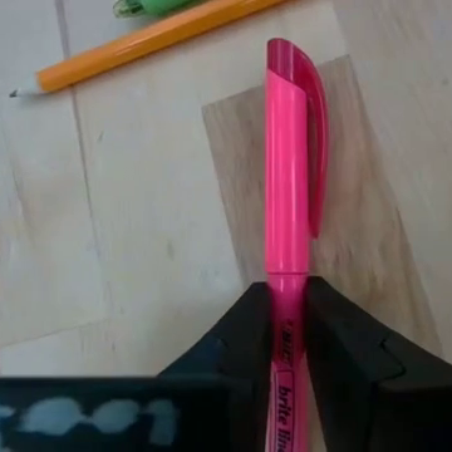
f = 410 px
<question>Homework: given the wrist camera view, must the robot's hand move up or down to point directly at the pink highlighter at (285, 163)? Reply in plain English.</question>
<answer>Going by the hand-eye camera, the hand must shift toward the pink highlighter at (285, 163) up.</answer>
<question>The pink highlighter at (285, 163) is how far from the camera? Reply in plain English.</question>
<answer>Along the camera's viewing axis, the pink highlighter at (285, 163) is 3.4 inches out.</answer>
